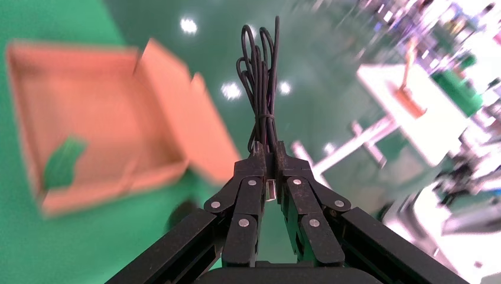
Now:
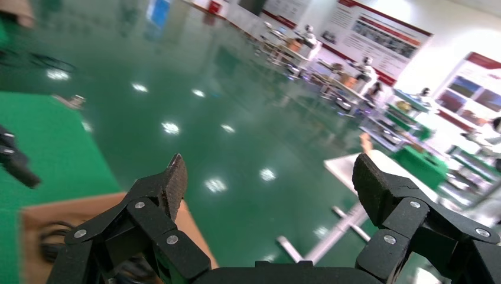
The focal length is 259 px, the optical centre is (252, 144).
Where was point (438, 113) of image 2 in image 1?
[493, 38]
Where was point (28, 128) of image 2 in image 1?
out of view
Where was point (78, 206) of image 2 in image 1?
[77, 61]
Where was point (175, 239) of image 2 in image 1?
on the gripper
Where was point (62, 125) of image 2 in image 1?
out of view
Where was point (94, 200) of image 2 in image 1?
[95, 58]
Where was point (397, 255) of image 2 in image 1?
on the gripper
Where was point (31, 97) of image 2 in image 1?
out of view
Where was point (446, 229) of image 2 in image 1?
on the gripper
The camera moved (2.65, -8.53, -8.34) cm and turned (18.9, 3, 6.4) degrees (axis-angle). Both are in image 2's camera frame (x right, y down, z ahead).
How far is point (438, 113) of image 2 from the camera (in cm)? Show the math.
Same point in image 1: (493, 38)
Lens distortion: small
Without the rotation = (493, 38) rotated by (-18.9, -3, -6.4) degrees = (443, 109)
Disparity in x = 443 - 438 = 5 px, too small to triangulate
Depth by eye ≈ 497.6 cm
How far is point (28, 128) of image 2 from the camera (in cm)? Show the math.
Same point in image 1: out of view, so can't triangulate
Depth by eye ≈ 66.6 cm
